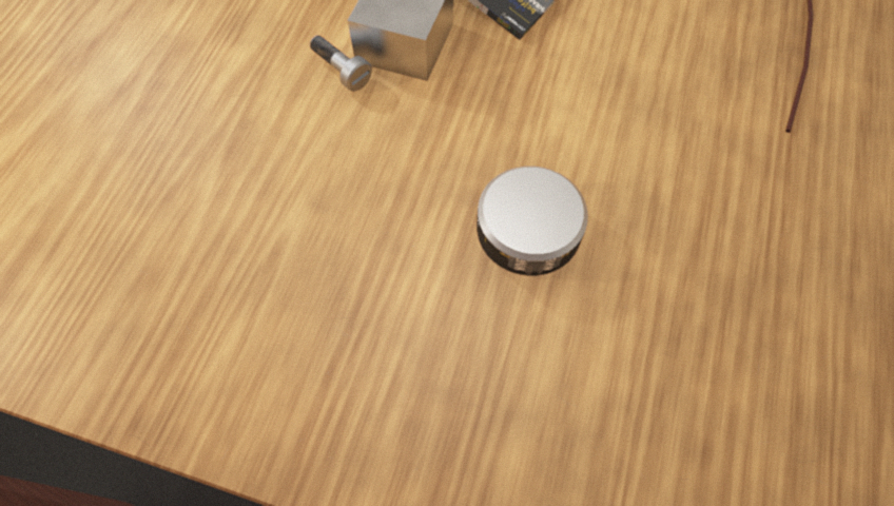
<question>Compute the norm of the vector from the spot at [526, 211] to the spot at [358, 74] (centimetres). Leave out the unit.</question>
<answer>20.6</answer>
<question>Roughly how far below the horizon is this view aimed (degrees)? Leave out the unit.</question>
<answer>63</answer>
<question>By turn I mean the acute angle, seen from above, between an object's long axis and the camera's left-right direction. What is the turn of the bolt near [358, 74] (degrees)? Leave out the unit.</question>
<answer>44</answer>
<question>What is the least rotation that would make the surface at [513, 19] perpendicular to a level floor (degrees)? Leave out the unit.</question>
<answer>76</answer>
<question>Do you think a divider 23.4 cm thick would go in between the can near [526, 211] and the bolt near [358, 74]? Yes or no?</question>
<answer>No</answer>
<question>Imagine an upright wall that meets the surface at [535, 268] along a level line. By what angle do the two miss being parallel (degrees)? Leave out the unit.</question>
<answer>0</answer>
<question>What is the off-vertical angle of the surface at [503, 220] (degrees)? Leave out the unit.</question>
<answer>90</answer>
